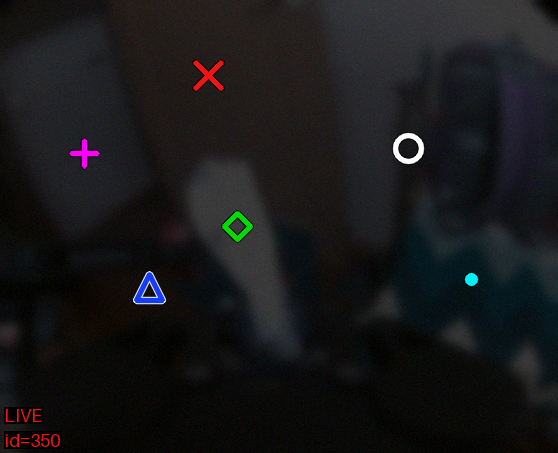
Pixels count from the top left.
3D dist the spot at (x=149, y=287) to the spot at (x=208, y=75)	969 millimeters
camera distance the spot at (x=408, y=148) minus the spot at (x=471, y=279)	218 millimeters
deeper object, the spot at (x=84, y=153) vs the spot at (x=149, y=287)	the spot at (x=84, y=153)
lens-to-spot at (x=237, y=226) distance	146 millimeters
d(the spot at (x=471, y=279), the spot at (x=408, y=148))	380 millimeters
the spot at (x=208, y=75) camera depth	699 millimeters
